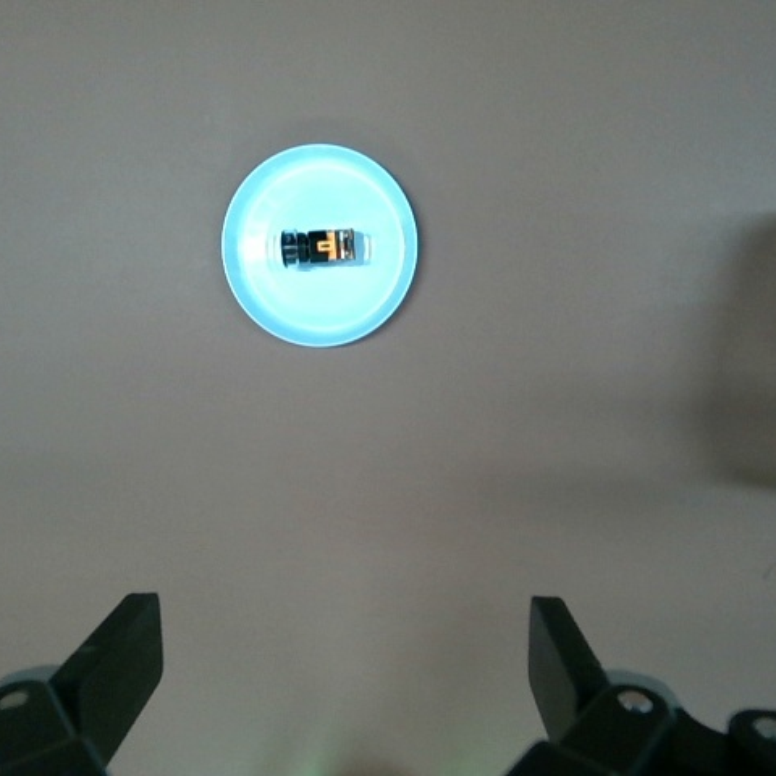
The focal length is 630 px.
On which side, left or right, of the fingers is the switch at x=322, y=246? left
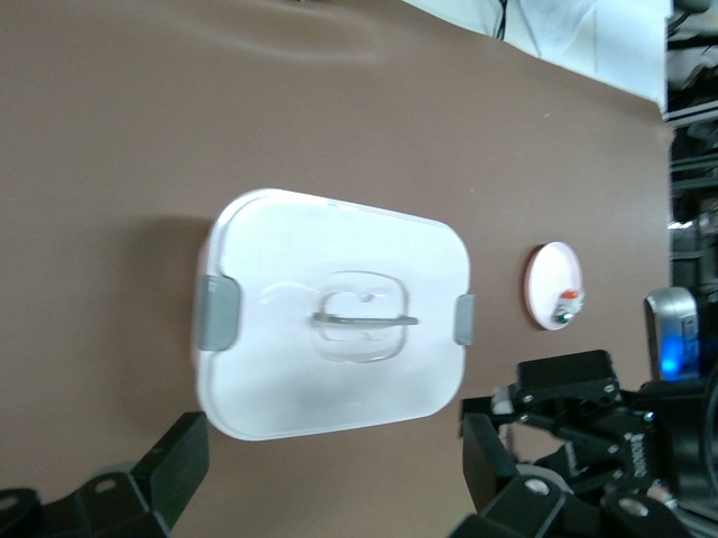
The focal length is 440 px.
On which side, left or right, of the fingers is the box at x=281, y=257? left
